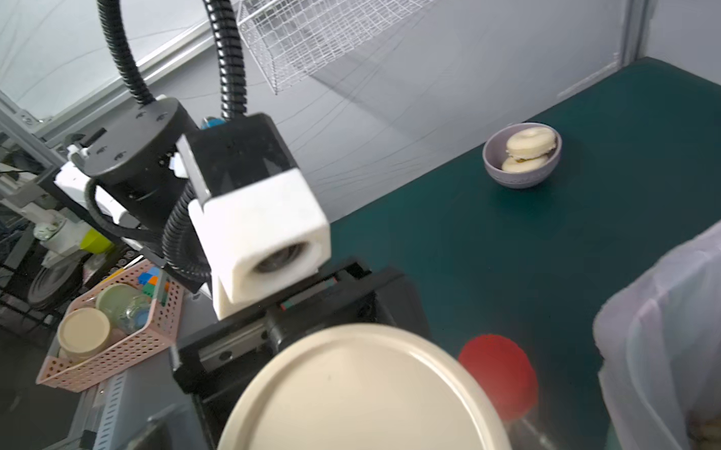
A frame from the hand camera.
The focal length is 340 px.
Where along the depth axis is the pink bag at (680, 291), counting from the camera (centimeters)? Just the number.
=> 20.7
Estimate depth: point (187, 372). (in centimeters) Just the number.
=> 14.3
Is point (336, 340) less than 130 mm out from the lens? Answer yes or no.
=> Yes
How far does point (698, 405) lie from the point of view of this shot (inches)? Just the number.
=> 10.7
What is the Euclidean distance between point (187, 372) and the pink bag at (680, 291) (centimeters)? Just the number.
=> 26.5
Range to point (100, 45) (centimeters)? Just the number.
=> 52.6
